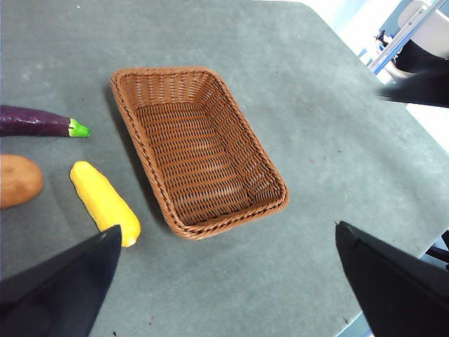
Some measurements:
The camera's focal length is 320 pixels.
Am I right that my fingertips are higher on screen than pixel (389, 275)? Yes.
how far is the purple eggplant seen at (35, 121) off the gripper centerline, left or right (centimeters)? 26.2 centimeters left, approximately.
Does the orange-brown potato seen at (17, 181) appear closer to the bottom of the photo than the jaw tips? No.
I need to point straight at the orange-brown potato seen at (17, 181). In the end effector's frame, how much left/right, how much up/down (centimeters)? Go 23.8 centimeters left and 6.7 centimeters down.
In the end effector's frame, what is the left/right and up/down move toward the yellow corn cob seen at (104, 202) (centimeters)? Move 15.3 centimeters left and 10.3 centimeters down.
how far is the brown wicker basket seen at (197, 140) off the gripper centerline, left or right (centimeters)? 5.6 centimeters left, approximately.
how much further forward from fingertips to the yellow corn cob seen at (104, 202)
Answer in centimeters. It's 23.6 centimeters.
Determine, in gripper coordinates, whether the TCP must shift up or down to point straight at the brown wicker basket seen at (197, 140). You'd move down.
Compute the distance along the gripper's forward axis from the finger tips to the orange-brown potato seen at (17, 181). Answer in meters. The orange-brown potato seen at (17, 181): 0.216 meters.
